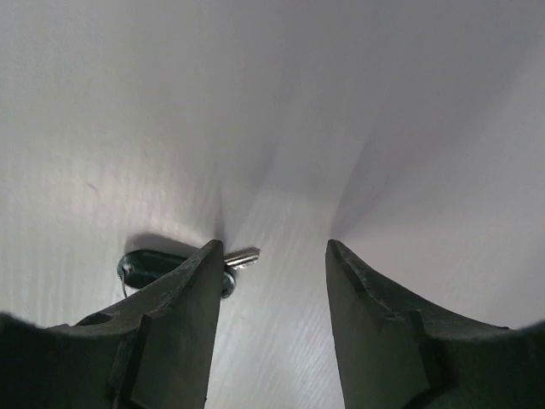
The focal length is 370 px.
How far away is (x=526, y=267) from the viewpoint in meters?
0.173

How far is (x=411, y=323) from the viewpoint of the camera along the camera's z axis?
6.8 cm

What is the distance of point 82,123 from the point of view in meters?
0.121

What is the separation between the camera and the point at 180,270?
0.106 metres

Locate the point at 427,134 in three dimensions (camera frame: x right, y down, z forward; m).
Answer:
(0.056, -0.026, 0.132)

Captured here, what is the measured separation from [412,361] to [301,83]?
0.297 feet

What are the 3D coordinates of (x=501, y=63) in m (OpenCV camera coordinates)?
(0.077, -0.047, 0.120)

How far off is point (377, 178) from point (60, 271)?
0.135 meters

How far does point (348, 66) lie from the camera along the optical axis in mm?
117

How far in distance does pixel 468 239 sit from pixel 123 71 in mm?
153

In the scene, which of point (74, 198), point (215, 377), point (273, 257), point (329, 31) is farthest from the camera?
point (215, 377)

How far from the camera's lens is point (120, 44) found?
10.9 centimetres

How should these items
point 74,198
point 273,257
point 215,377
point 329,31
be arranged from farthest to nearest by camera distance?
point 215,377 > point 273,257 > point 74,198 > point 329,31

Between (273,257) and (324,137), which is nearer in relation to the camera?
(324,137)

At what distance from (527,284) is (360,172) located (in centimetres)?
11.5

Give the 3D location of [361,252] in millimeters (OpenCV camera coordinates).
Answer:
(39, 21, 160)

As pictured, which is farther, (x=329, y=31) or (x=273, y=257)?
(x=273, y=257)

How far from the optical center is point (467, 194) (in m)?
0.148

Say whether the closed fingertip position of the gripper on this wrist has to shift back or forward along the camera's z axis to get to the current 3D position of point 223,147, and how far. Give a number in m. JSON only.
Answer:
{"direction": "back", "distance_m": 0.020}

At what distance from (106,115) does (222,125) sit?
38 mm

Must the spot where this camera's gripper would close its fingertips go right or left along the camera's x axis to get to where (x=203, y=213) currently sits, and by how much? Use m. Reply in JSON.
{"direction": "left", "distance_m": 0.027}

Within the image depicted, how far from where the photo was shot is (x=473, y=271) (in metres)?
0.172

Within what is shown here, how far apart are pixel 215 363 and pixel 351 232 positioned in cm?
10.4

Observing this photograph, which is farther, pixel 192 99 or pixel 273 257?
pixel 273 257

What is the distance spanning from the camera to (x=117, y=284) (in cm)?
15.5

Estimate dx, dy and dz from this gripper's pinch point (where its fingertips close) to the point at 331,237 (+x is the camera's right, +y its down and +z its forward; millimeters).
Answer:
(24, -3, 5)

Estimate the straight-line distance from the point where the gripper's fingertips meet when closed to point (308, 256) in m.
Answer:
0.019
